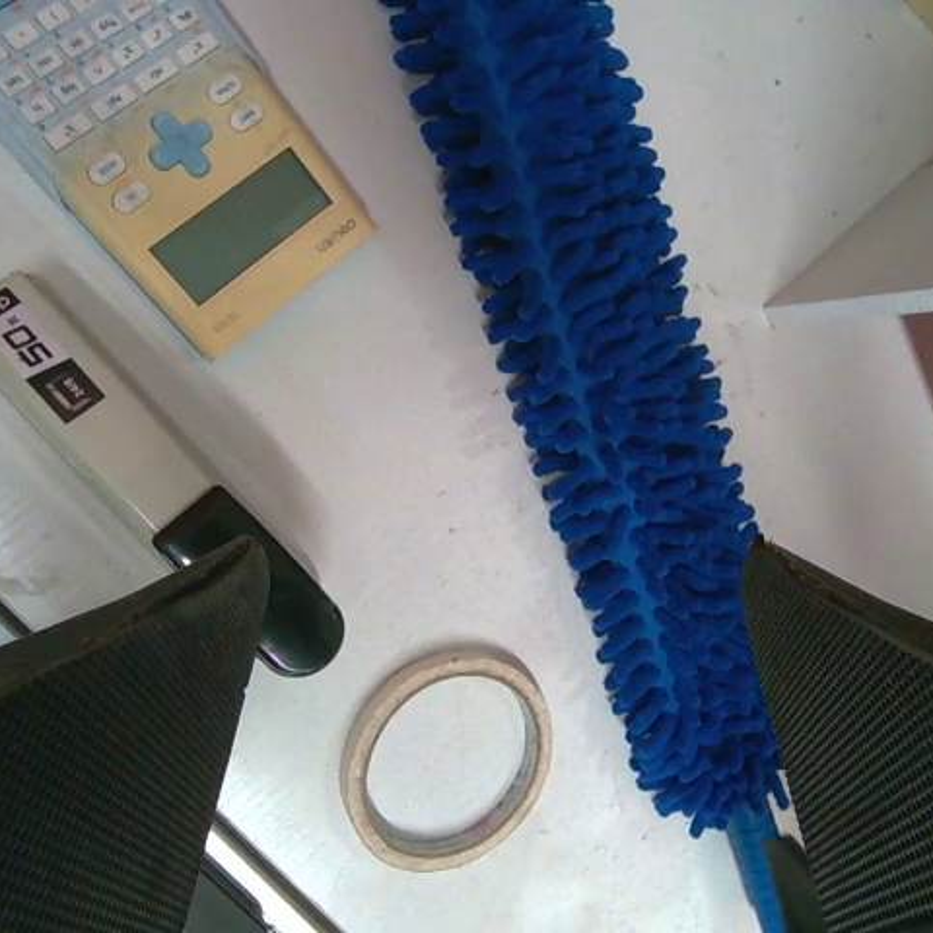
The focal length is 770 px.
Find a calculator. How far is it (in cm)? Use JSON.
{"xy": [142, 107], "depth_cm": 23.6}
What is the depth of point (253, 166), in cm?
25.4
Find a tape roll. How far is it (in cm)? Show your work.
Position in the image: (414, 854)
Endpoints: (346, 810), (548, 709)
Span in pixels = √((548 - 346)² + (810 - 709)²) = 226 px
Physical span ≈ 9.3 cm
Depth = focal length · physical span / span in pixels = 770 · 9.3 / 226 = 31.7 cm
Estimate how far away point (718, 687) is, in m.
0.351
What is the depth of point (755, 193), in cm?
37.9
